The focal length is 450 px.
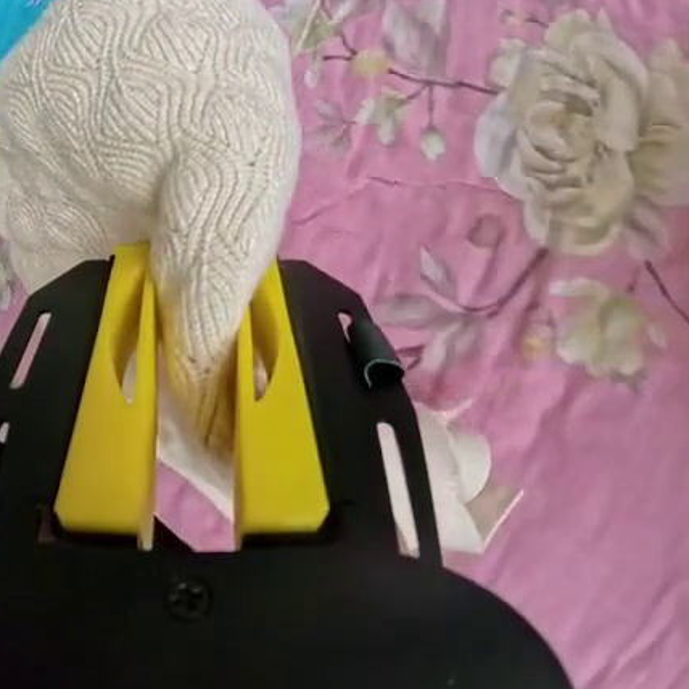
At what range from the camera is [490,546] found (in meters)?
0.324

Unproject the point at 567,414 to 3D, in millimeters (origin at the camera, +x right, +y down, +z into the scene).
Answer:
(156, 52, 307)

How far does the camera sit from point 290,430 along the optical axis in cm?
7.7

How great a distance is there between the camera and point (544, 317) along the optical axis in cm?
31.1

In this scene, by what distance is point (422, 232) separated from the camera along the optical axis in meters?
0.348

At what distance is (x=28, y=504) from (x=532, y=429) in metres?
0.317

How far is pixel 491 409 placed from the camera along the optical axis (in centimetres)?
32.2

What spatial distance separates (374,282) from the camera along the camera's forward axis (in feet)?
1.165

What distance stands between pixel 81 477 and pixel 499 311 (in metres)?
0.306

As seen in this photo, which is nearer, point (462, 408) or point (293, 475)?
point (293, 475)

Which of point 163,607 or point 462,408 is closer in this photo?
point 163,607

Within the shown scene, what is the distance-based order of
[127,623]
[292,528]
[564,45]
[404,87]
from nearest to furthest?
[127,623], [292,528], [564,45], [404,87]

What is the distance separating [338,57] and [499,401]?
322 millimetres

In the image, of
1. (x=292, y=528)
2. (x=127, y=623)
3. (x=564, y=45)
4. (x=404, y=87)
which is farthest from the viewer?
(x=404, y=87)

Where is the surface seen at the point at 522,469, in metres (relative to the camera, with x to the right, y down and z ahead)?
(0.128, 0.089, 0.317)

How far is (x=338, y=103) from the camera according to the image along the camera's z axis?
370 millimetres

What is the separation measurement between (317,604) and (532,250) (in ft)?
1.025

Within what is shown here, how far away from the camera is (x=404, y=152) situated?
356 millimetres

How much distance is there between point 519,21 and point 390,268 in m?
0.234

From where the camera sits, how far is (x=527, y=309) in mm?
316

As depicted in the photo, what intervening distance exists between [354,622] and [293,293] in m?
0.066

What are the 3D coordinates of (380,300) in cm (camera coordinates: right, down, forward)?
(2.8, -3.3, 35.1)

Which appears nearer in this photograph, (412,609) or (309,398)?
(412,609)
